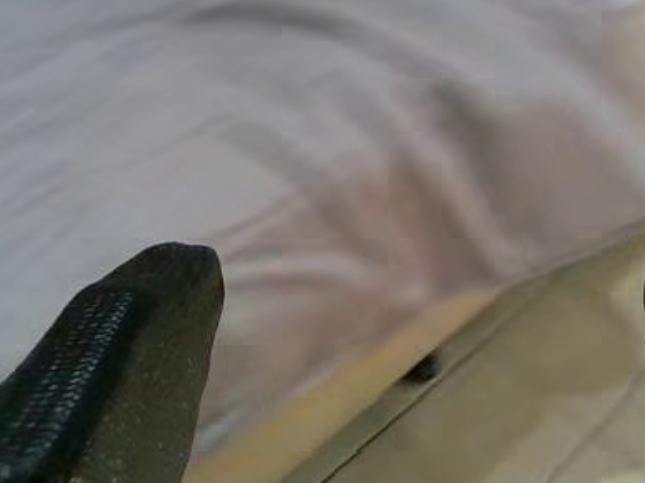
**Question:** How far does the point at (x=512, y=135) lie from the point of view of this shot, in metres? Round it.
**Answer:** 0.54 metres.

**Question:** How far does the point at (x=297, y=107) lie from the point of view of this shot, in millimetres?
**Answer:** 547 millimetres.

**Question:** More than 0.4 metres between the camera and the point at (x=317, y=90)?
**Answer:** Yes.

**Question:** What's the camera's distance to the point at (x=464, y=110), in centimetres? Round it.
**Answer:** 54 centimetres.

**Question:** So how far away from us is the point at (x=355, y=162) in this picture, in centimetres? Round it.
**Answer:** 51 centimetres.

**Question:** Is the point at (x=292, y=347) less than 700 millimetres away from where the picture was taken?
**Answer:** Yes.

